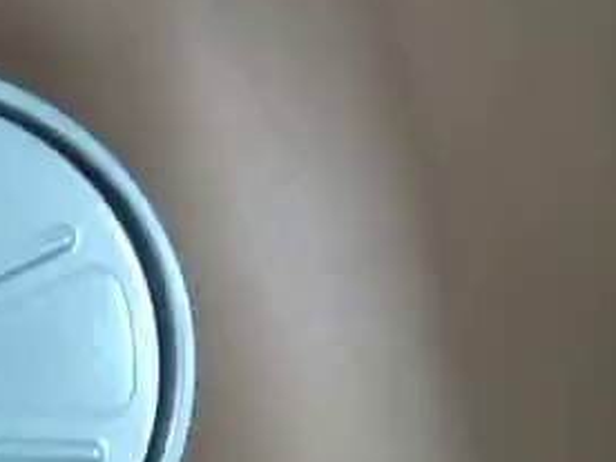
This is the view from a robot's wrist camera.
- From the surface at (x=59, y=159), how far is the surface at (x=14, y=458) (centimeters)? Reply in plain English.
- It's about 8.2 cm.
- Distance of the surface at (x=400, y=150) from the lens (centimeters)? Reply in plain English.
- About 55.8 cm.
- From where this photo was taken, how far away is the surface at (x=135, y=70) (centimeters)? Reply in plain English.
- About 46.2 cm.
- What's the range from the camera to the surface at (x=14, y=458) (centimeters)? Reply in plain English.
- Approximately 22.1 cm.
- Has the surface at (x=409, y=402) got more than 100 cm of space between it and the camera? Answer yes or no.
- no
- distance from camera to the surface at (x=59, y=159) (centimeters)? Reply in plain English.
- It's roughly 23.2 cm from the lens.
